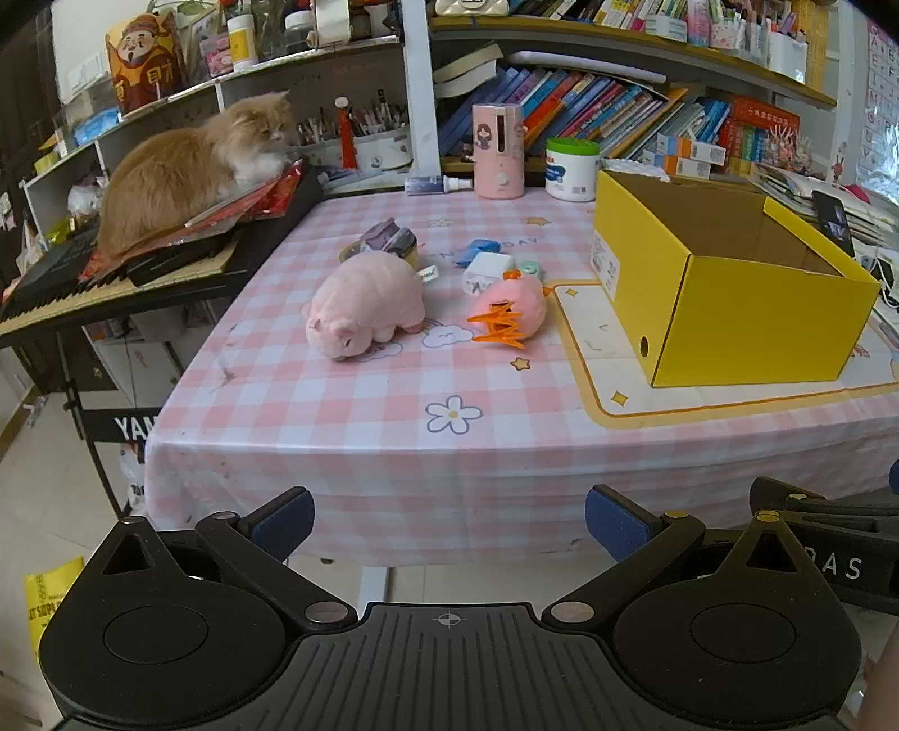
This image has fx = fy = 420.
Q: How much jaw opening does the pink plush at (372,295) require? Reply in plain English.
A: A gripper closing on the pink plush at (372,295) needs an opening of about 71 millimetres.
